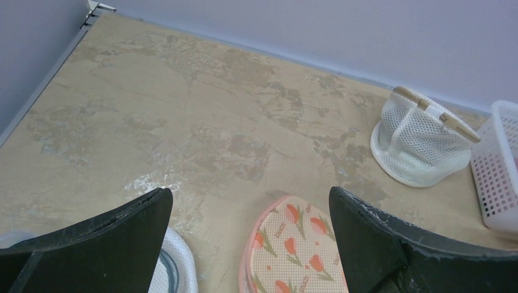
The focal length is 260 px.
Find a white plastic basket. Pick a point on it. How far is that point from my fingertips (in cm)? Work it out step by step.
Where the fingertips would meet: at (249, 191), depth ≈ 14.8 cm
White plastic basket: at (495, 152), depth ≈ 47.5 cm
Forward = object depth − fingertip depth = 47.5 − 14.8 = 32.7 cm
Right of the fingertips ≈ 43.3 cm
Down from the fingertips ≈ -1.8 cm
Total distance = √(forward² + right² + down²) = √(32.7² + 43.3² + (-1.8)²) = 54.3 cm
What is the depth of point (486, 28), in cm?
48.4
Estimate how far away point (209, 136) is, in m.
0.457
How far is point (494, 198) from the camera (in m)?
0.466
